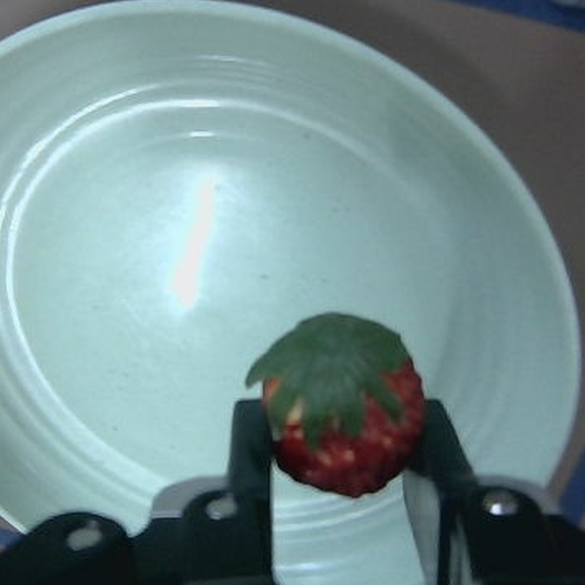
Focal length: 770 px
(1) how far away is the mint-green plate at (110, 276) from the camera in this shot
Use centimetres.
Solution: 22.8 cm
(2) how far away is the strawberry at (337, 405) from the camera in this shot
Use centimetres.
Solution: 12.7 cm
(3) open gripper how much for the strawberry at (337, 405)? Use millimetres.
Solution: 28 mm
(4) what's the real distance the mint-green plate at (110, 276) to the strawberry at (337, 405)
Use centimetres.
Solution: 11.9 cm
